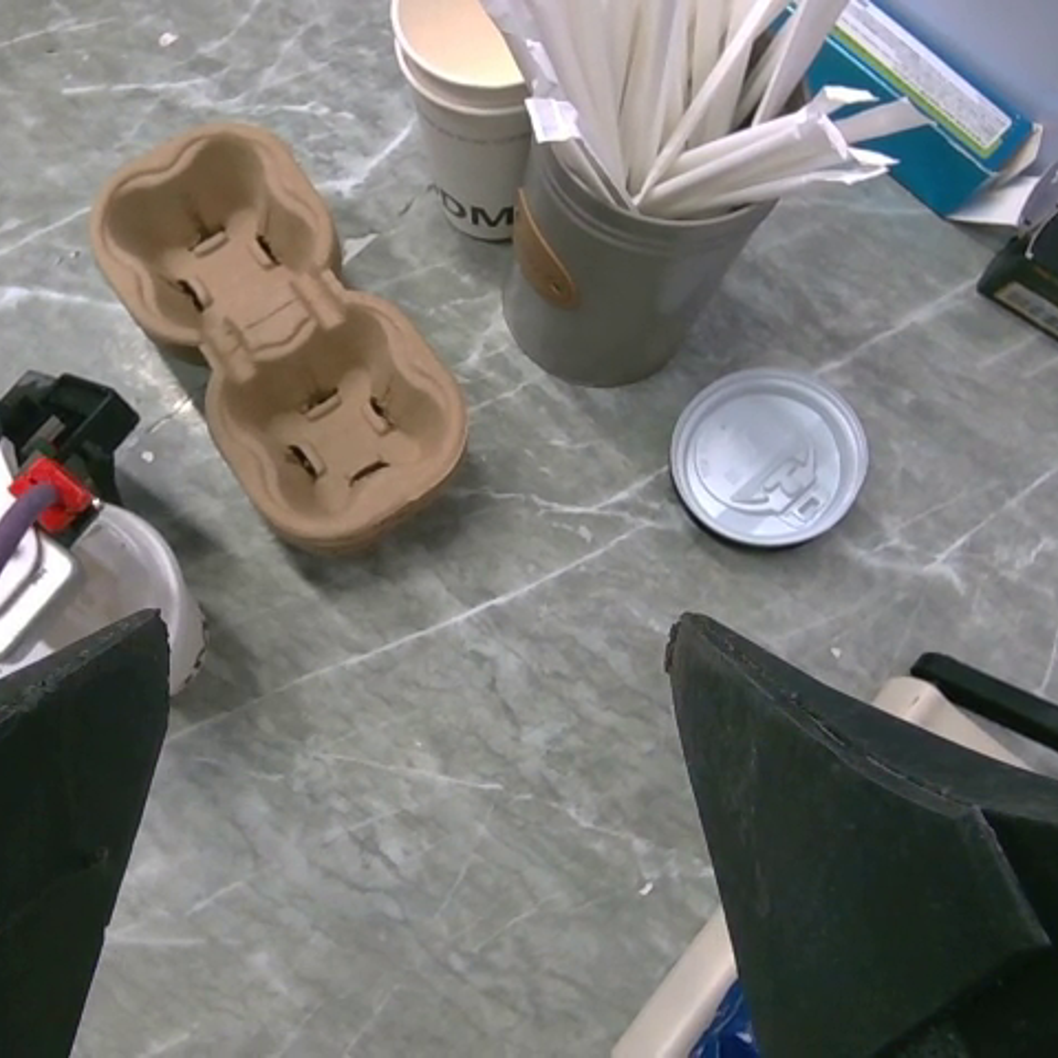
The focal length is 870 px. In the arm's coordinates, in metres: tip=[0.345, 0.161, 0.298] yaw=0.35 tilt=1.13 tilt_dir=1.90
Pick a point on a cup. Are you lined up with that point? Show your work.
Cup: at (450, 54)
Spot straight below the gripper: (425, 708)
Gap right in the image ≈ 0.009 m
Gap up in the image ≈ 0.266 m
Image right, in the arm's axes = (cos(yaw), sin(yaw)) = (cos(0.35), sin(0.35)) = (0.939, 0.343)
Image up, in the arm's axes = (-sin(yaw), cos(yaw)) = (-0.343, 0.939)
Move = gap right · image right + gap up · image up = 0.009 · (0.939, 0.343) + 0.266 · (-0.343, 0.939) = (-0.083, 0.253) m
Target = tip + move = (0.345, 0.161) + (-0.083, 0.253) = (0.262, 0.414) m
Length of the move = √((-0.083)² + 0.253²) = 0.266 m
Lined up (within 0.02 m)? 0.266 ≥ 0.02, so no
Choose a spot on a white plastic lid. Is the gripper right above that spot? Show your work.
White plastic lid: at (770, 452)
Spot straight below the gripper: (425, 708)
Gap right in the image ≈ 0.174 m
Gap up in the image ≈ 0.126 m
Image right, in the arm's axes = (cos(yaw), sin(yaw)) = (cos(0.35), sin(0.35)) = (0.939, 0.343)
Image up, in the arm's axes = (-sin(yaw), cos(yaw)) = (-0.343, 0.939)
Move = gap right · image right + gap up · image up = 0.174 · (0.939, 0.343) + 0.126 · (-0.343, 0.939) = (0.120, 0.178) m
Target = tip + move = (0.345, 0.161) + (0.120, 0.178) = (0.465, 0.339) m
Length of the move = √(0.120² + 0.178²) = 0.215 m
Lined up (within 0.02 m)? 0.215 ≥ 0.02, so no
